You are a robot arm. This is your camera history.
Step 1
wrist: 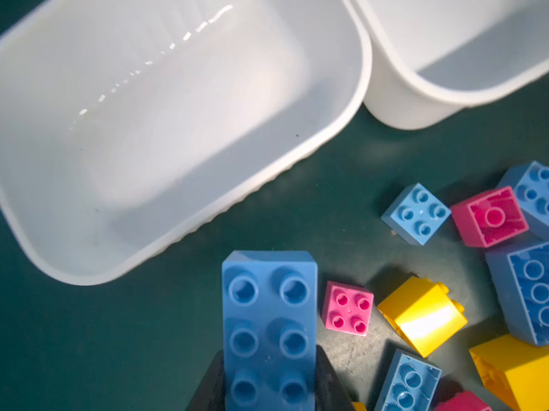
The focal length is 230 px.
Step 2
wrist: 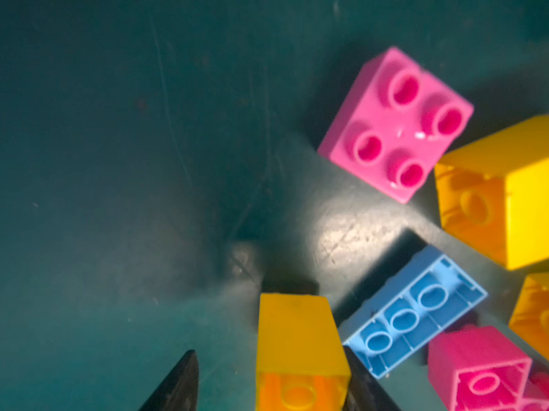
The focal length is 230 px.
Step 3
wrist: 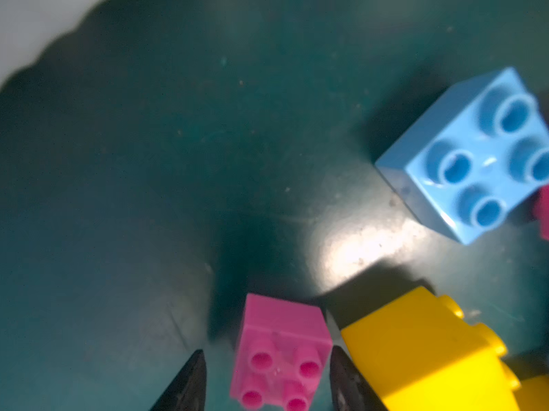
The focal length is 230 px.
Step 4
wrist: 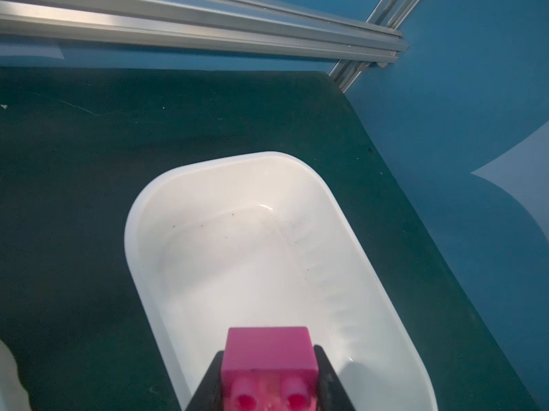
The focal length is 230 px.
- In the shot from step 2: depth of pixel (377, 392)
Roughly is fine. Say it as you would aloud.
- sixty-five millimetres
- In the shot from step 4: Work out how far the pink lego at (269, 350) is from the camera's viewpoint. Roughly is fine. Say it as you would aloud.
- seventy-eight millimetres
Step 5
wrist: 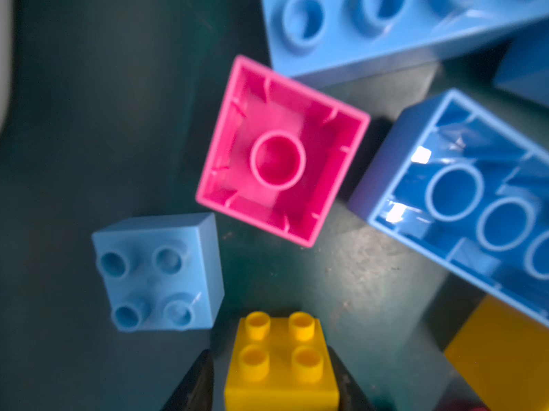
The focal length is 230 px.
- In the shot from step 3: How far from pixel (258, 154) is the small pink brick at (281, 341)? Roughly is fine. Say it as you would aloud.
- sixty millimetres
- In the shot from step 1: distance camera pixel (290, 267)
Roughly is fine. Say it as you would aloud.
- seventy-five millimetres
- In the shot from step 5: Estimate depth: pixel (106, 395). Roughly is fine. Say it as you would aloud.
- ninety-eight millimetres
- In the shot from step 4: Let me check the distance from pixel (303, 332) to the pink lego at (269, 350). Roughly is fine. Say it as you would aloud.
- fifteen millimetres
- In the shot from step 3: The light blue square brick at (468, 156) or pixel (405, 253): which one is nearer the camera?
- the light blue square brick at (468, 156)
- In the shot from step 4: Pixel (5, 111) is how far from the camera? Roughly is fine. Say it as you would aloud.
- one hundred sixty-eight millimetres
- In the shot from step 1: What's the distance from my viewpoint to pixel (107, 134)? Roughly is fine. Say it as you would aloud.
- two hundred four millimetres
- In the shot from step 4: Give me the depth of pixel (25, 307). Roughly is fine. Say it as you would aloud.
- one hundred twenty-seven millimetres
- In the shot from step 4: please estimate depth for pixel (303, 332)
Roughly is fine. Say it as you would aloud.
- eighty-four millimetres
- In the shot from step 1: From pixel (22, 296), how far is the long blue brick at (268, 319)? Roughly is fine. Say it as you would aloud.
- two hundred sixty-nine millimetres
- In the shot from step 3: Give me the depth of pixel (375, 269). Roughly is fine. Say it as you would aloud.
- ninety-two millimetres
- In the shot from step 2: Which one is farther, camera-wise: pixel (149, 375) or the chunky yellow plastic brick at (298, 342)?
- pixel (149, 375)
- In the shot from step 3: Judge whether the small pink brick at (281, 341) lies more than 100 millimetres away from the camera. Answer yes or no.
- no
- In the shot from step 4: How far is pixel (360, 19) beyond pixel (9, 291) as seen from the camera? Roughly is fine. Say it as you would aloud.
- two hundred twenty millimetres
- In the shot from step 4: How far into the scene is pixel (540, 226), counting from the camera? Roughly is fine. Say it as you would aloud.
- three hundred millimetres
